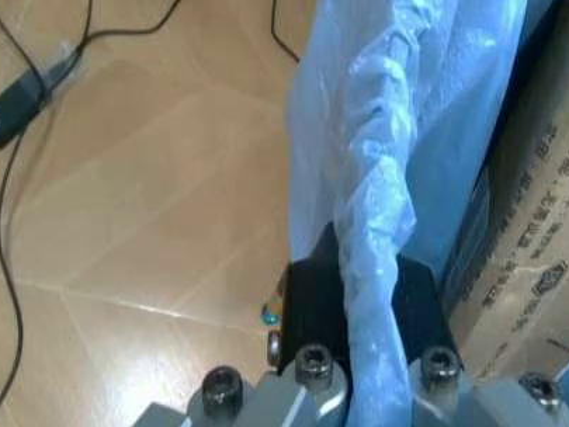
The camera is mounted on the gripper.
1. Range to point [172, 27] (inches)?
Depth: 41.4in.
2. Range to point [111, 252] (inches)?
Depth: 34.2in.
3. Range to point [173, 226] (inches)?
Depth: 35.6in.
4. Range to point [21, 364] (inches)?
Depth: 30.7in.
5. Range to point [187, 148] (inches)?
Depth: 38.0in.
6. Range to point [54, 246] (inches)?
Depth: 33.6in.
